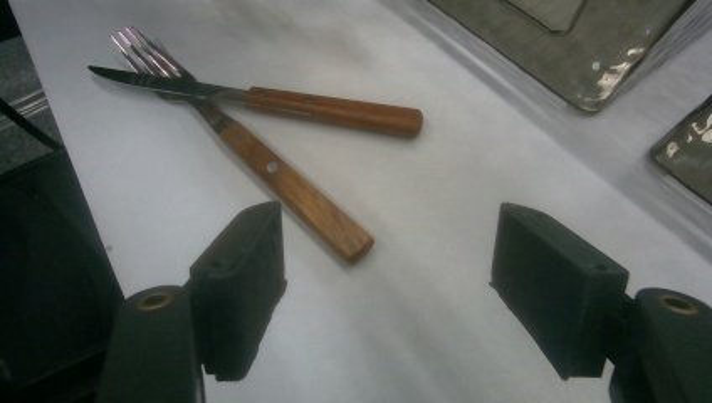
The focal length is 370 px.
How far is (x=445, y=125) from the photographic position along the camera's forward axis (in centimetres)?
20.1

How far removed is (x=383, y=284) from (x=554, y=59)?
148 millimetres

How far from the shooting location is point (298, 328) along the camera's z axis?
0.504ft

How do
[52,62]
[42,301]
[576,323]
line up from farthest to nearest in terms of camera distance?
[52,62] → [42,301] → [576,323]

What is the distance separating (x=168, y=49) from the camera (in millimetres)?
237

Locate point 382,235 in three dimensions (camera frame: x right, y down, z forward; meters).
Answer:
(0.012, 0.016, 0.172)

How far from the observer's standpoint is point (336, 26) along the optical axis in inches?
9.51

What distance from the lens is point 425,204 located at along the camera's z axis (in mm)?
179

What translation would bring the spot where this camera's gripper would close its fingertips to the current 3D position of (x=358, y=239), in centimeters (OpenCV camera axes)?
(-0.8, 1.0, 4.8)

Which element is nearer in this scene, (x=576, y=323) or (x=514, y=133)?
(x=576, y=323)

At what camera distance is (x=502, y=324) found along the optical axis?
152 millimetres

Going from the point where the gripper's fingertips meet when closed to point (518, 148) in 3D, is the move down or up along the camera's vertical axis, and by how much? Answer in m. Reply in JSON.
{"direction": "up", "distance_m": 0.034}

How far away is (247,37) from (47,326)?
0.649 feet

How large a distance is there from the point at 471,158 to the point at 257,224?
13.6 centimetres

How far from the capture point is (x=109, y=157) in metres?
0.198

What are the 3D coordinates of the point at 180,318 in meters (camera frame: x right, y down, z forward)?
(-0.029, 0.019, 0.060)

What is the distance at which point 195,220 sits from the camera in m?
0.178

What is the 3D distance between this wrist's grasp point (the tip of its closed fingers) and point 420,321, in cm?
6.3

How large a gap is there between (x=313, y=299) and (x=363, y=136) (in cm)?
9.0

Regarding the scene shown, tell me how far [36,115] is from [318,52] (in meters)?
1.203

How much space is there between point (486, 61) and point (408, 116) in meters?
0.074

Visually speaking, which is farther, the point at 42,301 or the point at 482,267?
the point at 42,301

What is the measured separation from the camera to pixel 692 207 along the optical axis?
0.565 feet

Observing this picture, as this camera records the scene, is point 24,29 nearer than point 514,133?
No

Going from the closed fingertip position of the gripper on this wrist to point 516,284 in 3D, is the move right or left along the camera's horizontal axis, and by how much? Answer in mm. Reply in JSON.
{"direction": "right", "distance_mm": 30}

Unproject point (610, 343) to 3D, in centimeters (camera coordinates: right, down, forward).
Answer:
(4.7, 2.6, 6.7)

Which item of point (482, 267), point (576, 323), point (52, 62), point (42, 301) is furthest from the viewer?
point (52, 62)
